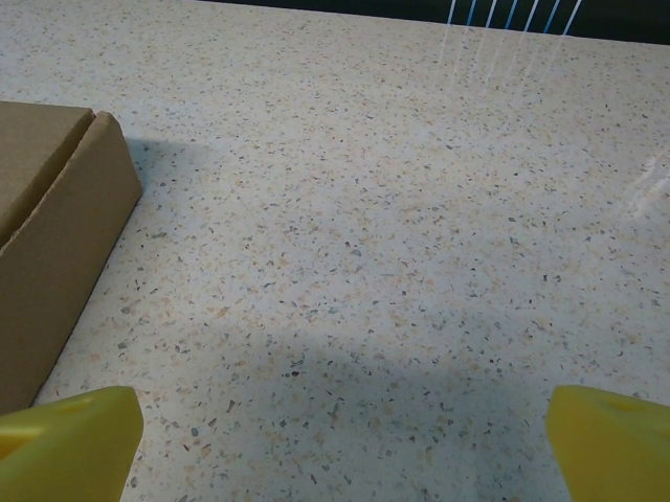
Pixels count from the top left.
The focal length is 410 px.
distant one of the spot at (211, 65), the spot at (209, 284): the spot at (211, 65)
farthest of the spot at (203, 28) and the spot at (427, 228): the spot at (203, 28)
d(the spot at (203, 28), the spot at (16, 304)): 29.7 centimeters
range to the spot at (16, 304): 14.3 centimeters
